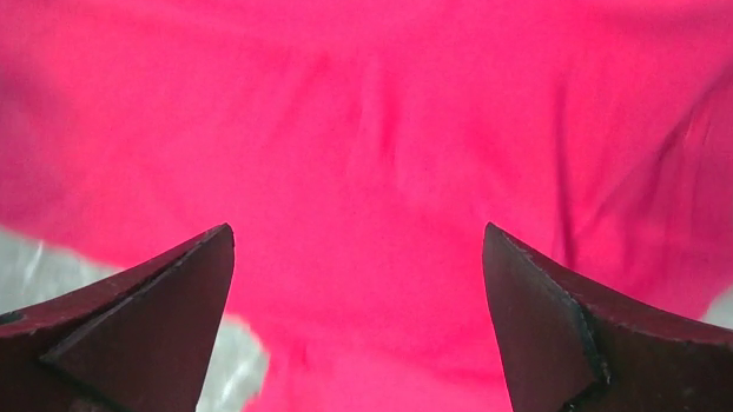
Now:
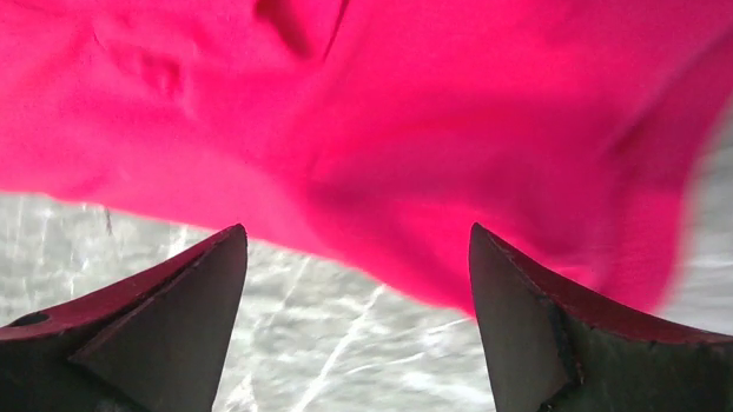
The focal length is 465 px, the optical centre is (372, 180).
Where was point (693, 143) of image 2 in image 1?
[725, 160]
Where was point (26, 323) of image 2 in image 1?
on the gripper
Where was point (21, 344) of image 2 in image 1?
on the gripper
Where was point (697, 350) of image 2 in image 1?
on the gripper
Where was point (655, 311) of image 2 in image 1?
[705, 315]
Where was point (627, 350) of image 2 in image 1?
on the gripper
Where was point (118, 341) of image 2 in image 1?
on the gripper
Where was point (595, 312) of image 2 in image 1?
on the gripper
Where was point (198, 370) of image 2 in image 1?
on the gripper
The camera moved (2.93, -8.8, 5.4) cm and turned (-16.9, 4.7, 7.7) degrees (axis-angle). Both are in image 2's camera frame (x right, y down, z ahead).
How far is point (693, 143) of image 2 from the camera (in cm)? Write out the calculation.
Same point in image 1: (725, 160)
Lens distortion: small
Without the rotation = (725, 160) rotated by (16.9, -4.7, -7.7) degrees = (676, -24)
Disparity in y = -24 - 143 = -167 px
Pixels from centre = -24 - 180 = -204 px
Depth = (focal length · move down - pixels from centre · move ahead) / disparity = (465 · (-8.8) - (-204) · 5.4) / (-167) = (-4092 - (-1101.6)) / (-167) = -2990.4 / (-167) = 17.9 cm
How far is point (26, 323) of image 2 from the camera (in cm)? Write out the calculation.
Same point in image 1: it moves with the camera, so can't triangulate
Depth by eye ≈ 7.4 cm
